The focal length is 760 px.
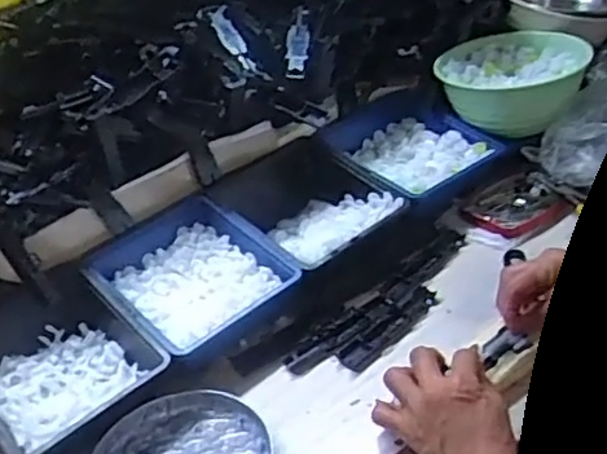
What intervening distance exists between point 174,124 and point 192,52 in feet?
0.28

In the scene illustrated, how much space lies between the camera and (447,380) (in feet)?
1.79

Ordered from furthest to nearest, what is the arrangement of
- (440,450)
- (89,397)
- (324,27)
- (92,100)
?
(324,27)
(92,100)
(89,397)
(440,450)

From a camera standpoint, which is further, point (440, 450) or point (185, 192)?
point (185, 192)

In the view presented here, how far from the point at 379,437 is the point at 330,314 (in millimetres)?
149

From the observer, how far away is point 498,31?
0.89 m

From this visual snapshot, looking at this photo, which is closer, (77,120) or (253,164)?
(77,120)

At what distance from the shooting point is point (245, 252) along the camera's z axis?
726 millimetres

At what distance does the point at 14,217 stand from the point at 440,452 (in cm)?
39.6

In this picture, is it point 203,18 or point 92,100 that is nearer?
point 92,100

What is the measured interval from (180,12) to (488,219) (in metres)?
0.40

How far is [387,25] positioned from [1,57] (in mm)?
422

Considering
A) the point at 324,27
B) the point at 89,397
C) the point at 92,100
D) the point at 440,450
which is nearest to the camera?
the point at 440,450

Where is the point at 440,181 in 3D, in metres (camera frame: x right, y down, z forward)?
(0.141, -0.047, 0.783)

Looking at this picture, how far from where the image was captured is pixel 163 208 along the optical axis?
759mm

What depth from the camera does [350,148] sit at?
2.859 feet

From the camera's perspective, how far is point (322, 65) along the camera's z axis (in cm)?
77.8

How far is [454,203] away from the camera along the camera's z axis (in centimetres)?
80.9

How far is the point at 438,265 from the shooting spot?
747 millimetres

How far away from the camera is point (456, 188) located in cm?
79.9

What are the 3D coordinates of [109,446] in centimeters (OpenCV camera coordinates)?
(-15.9, 18.0, 61.6)

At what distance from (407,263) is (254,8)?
0.33 metres

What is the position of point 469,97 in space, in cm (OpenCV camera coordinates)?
(17.3, -13.5, 79.6)
